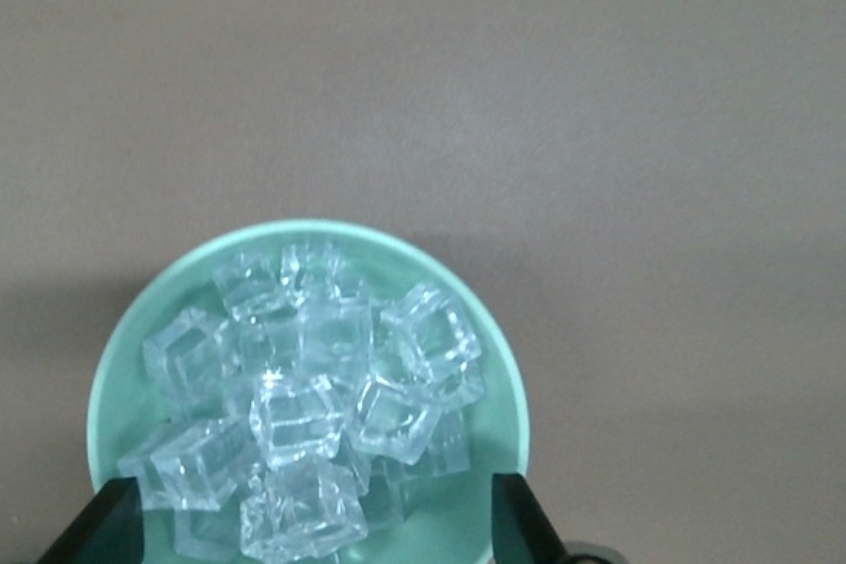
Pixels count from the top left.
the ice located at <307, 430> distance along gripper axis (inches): 1.2
